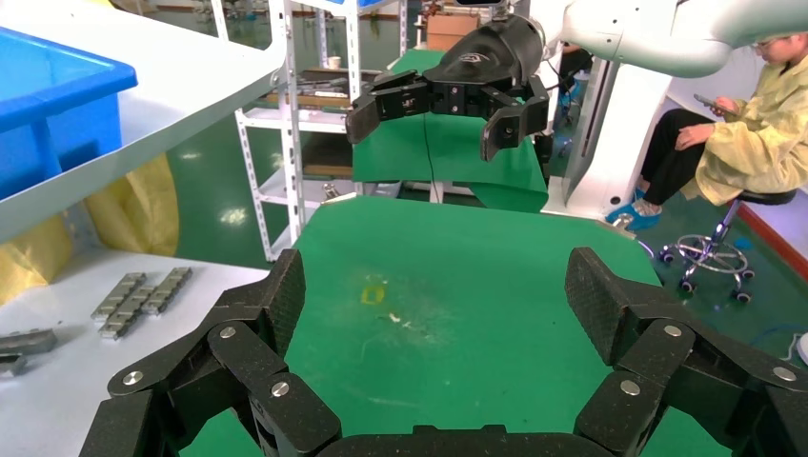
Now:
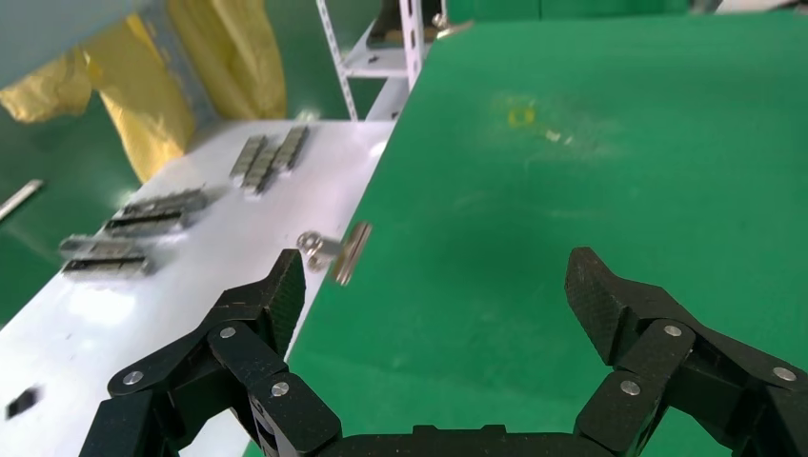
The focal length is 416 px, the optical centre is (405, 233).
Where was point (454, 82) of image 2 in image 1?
[325, 252]
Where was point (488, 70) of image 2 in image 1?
[357, 244]
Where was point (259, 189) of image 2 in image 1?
[120, 333]
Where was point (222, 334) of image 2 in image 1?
on the gripper
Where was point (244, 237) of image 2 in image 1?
[85, 389]
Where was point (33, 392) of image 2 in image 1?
out of view
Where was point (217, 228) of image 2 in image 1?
[58, 377]
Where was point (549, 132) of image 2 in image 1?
[391, 314]
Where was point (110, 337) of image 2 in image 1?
out of view
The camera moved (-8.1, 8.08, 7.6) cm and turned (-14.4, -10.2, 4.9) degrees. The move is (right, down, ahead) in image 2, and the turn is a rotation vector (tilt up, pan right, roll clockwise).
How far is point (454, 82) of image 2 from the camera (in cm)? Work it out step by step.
In image 1: (325, 252)
Lens distortion: small
Corrected for the turn = (325, 252) rotated by (14.4, 10.2, -4.9) degrees = (397, 150)
Shift in y = 150 − 82 = 68 px
Pixels from centre = 150 − 233 = -83 px
Depth = (focal length × move down − pixels from centre × move ahead) / shift = (416 × 8.08 − (-83) × 7.6) / 68 = (3361.28 − (-630.8)) / 68 = 3992.08 / 68 = 58.7 cm
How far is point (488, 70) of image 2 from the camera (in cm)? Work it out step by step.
In image 1: (357, 244)
Lens distortion: small
Corrected for the turn = (357, 244) rotated by (14.4, 10.2, -4.9) degrees = (428, 139)
Shift in y = 139 − 70 = 69 px
Pixels from centre = 139 − 233 = -94 px
Depth = (focal length × move down − pixels from centre × move ahead) / shift = (416 × 8.08 − (-94) × 7.6) / 69 = (3361.28 − (-714.4)) / 69 = 4075.68 / 69 = 59.1 cm
